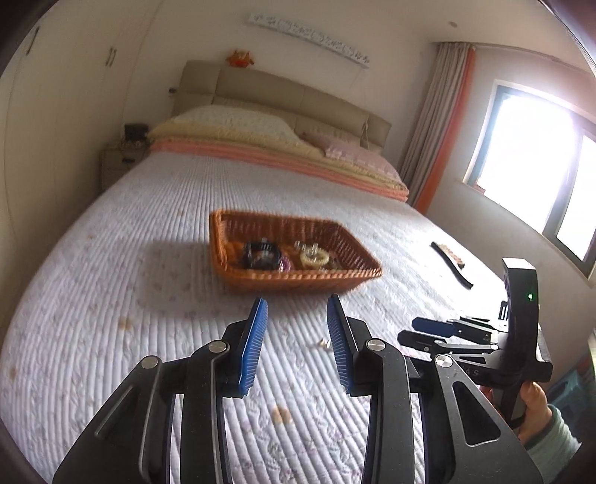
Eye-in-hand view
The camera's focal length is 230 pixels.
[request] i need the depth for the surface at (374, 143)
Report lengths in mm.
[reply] 1930 millimeters
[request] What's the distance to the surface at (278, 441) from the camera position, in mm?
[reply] 162 millimeters
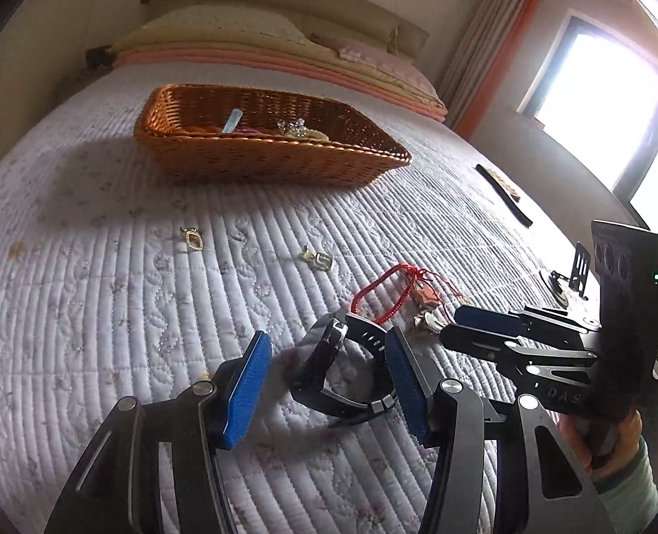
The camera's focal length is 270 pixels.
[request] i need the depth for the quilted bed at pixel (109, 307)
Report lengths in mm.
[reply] 124 millimeters
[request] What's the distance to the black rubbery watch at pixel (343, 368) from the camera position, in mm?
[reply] 159 millimeters
